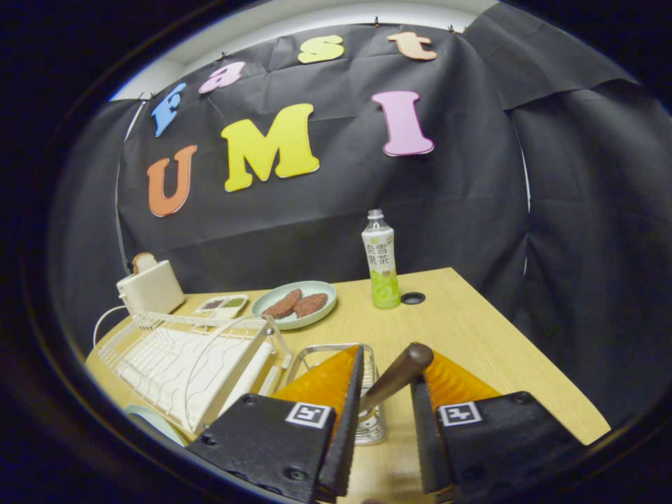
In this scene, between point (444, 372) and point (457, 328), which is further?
point (457, 328)

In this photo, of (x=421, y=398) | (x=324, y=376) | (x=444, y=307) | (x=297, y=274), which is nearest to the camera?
(x=421, y=398)

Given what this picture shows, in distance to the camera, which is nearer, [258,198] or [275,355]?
[275,355]

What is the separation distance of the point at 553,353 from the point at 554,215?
59.0 centimetres

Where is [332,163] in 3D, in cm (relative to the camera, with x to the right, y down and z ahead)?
(-2.3, -32.0, 66.8)

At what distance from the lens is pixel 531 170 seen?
1.665 ft

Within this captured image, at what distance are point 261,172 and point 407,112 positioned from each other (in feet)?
1.764

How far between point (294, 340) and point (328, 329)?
70mm

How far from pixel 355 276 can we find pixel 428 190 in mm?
406

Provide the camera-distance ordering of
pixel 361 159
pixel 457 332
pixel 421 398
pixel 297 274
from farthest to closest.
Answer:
pixel 297 274 > pixel 361 159 > pixel 457 332 > pixel 421 398

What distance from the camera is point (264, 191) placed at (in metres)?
0.703

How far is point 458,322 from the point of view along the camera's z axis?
327mm

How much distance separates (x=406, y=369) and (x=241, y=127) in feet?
2.984

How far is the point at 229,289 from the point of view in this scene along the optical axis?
79.0cm

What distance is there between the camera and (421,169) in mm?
643

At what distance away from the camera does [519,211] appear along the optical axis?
59.0cm

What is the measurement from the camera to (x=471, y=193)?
63.4 centimetres

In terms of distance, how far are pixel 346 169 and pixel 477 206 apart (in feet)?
1.494

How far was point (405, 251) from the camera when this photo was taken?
0.714 m

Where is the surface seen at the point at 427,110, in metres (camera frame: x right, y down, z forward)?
(0.273, -0.567, 0.578)

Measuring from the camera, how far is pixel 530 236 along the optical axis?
592 millimetres

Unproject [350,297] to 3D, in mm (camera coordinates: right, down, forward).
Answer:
(31, 123, 520)

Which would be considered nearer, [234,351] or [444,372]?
[444,372]
